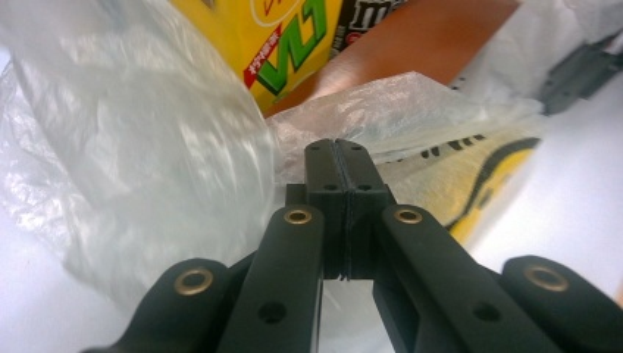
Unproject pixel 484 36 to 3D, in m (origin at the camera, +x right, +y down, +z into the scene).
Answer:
(0.094, -0.076, 0.173)

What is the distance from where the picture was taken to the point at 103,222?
14.5cm

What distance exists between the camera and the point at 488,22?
0.178m

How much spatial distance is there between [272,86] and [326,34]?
0.038m

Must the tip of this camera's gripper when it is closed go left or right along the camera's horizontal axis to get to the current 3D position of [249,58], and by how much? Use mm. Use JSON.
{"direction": "left", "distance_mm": 34}

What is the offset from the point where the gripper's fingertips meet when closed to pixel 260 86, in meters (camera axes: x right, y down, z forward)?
(-0.032, -0.041, 0.026)

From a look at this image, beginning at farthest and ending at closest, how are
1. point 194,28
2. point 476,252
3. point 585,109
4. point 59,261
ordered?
point 585,109, point 476,252, point 59,261, point 194,28

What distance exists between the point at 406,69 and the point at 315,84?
0.047 meters

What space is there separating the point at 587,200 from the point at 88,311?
28.4cm

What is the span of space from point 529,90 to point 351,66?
5.37 inches

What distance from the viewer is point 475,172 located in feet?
0.490

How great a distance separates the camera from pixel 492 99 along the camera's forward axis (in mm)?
203

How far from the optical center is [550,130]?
22.7 cm

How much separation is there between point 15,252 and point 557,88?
30.8 cm

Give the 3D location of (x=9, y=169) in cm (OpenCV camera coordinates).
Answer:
(-14.3, -0.3, 15.0)

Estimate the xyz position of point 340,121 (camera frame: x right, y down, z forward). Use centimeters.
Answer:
(1.1, -2.1, 11.9)

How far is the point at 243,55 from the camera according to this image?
0.116m

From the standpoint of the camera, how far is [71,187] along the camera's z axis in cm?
14.9

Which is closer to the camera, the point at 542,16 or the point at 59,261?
the point at 59,261

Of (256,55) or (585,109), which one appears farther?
(585,109)

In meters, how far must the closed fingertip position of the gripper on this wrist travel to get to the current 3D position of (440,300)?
0.064

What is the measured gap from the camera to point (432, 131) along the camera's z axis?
0.136m

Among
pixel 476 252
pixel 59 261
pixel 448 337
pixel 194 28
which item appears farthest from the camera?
pixel 476 252

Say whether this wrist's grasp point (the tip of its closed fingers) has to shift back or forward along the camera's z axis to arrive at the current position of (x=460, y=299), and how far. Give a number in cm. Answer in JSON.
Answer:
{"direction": "back", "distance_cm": 6.0}

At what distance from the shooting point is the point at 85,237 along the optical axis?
0.480 feet

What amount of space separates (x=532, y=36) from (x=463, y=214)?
5.89 inches
